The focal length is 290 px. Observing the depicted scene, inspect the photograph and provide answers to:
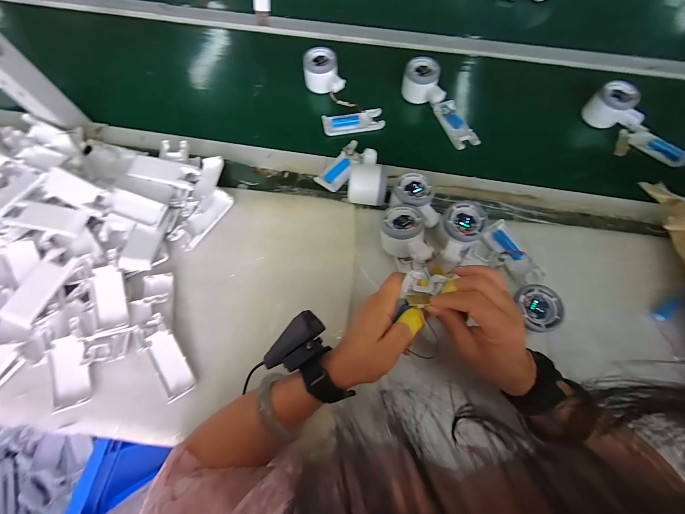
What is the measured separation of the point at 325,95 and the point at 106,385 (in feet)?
1.824

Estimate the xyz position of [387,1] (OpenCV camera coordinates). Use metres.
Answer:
(0.131, -0.750, 0.866)

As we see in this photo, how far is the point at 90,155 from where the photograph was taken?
18.38 inches

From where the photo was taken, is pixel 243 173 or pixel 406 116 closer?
pixel 243 173

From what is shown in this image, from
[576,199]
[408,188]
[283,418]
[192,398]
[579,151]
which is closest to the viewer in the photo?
[283,418]

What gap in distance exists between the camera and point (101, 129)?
513mm

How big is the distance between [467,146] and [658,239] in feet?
0.989

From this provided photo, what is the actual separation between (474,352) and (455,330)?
0.026 meters

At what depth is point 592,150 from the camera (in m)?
0.528

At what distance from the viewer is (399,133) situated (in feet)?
1.826

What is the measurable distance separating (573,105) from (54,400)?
897 mm

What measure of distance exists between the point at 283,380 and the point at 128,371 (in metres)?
0.211

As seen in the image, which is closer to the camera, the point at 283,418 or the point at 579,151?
the point at 283,418

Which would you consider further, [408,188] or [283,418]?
[408,188]

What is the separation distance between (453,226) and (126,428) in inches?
18.85

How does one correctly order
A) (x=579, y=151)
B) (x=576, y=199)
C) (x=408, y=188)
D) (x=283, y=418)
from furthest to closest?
(x=579, y=151), (x=576, y=199), (x=408, y=188), (x=283, y=418)

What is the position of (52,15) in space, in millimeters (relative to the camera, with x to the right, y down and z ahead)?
(-543, -452, 551)

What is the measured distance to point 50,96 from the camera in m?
0.449

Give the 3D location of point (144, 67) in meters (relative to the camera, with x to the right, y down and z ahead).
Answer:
(-0.440, -0.422, 0.657)

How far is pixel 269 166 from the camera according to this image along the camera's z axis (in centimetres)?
49.3

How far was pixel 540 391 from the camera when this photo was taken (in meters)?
0.297

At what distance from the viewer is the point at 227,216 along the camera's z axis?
45.3 cm

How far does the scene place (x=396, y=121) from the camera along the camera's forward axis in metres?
0.557
